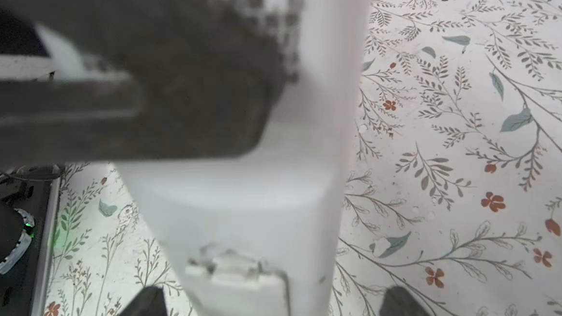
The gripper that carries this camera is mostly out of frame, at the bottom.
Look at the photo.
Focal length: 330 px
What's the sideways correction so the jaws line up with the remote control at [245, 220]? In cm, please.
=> left 0.5
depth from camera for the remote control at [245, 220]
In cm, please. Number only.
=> 6.5
